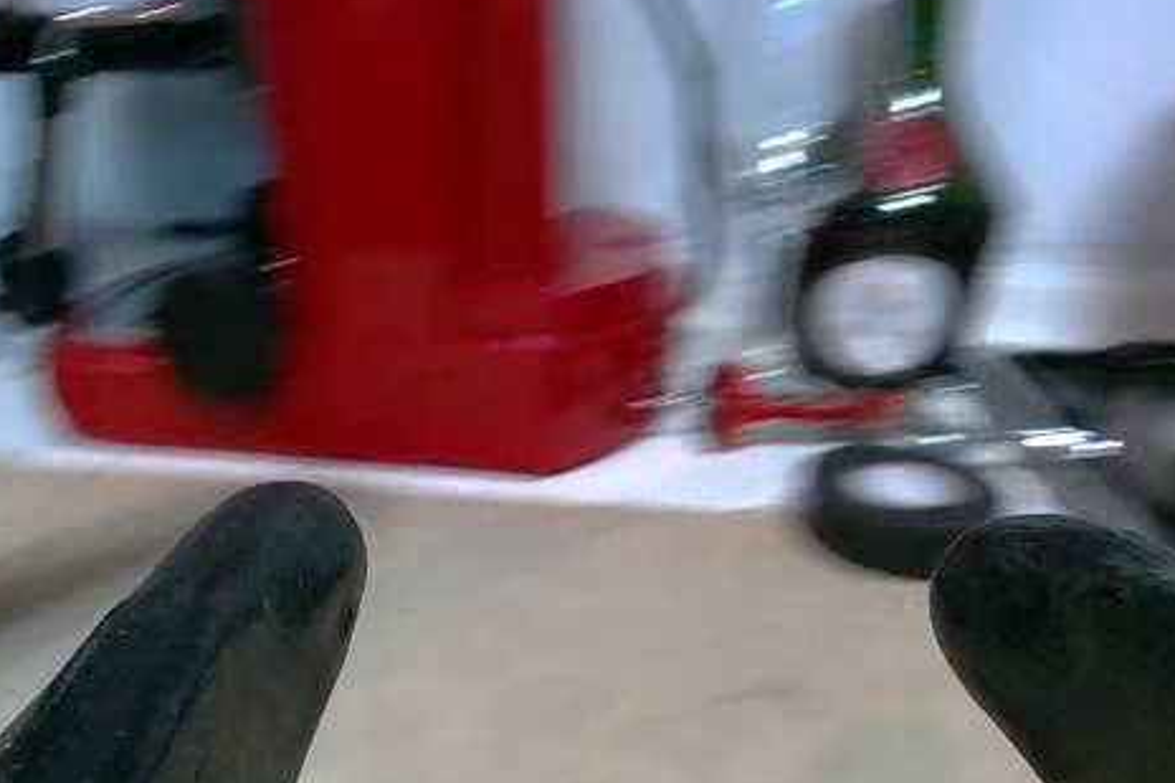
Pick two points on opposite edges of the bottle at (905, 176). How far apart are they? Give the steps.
Actual span: about 5.8 cm
Opposite edges: (859, 161), (989, 205)
Span in pixels = sqrt((989 - 859)^2 + (205 - 161)^2) = 137 px
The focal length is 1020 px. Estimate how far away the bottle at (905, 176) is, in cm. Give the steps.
Depth = focal length * actual span / span in pixels = 1020 * 5.8 / 137 = 43.2 cm
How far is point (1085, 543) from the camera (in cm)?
8.5
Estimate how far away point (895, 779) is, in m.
0.222
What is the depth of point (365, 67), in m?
0.335
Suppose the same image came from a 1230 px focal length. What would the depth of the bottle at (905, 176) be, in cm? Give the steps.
Depth = focal length * actual span / span in pixels = 1230 * 5.8 / 137 = 52.1 cm
